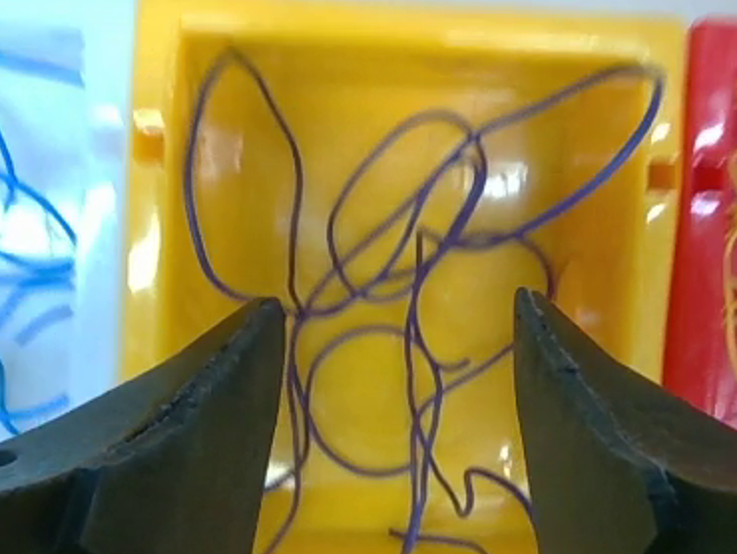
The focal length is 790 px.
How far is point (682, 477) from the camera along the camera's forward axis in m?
0.06

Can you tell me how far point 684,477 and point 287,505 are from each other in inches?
8.45

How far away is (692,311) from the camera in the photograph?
17.6 centimetres

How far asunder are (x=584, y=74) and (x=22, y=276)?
0.593ft

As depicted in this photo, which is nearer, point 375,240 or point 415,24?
point 415,24

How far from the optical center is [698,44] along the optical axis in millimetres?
167

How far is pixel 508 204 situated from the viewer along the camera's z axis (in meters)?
0.25

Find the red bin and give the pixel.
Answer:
(720, 48)

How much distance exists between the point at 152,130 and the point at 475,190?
0.11 metres

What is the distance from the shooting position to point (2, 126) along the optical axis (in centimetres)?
24.4

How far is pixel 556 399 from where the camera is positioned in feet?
0.32

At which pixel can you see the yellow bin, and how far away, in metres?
(403, 26), 0.168 metres

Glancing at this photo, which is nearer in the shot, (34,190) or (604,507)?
(604,507)

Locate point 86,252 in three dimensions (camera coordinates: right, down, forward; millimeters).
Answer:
(-61, -6, 176)

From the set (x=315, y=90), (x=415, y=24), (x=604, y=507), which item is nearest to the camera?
(x=604, y=507)

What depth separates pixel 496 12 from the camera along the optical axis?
0.551 feet

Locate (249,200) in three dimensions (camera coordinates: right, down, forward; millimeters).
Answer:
(-36, -24, 242)

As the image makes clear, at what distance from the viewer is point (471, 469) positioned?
26.0 cm

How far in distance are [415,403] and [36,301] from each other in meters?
0.12
